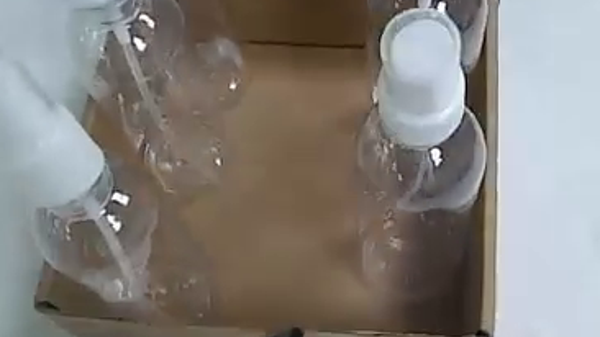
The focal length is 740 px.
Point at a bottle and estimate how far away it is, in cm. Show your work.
Location: (99, 228)
Endpoints: (33, 228), (101, 150)
Size in the image = √((101 − 33)² + (228 − 150)²) = 103 px
Real size ≈ 3.0 cm
Depth = focal length × real size / size in the image = 740 × 3.0 / 103 = 21.6 cm
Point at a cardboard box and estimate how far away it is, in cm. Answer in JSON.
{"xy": [272, 228], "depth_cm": 31.3}
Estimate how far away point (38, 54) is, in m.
0.346
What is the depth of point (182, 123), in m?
0.319
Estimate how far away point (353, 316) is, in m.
0.297
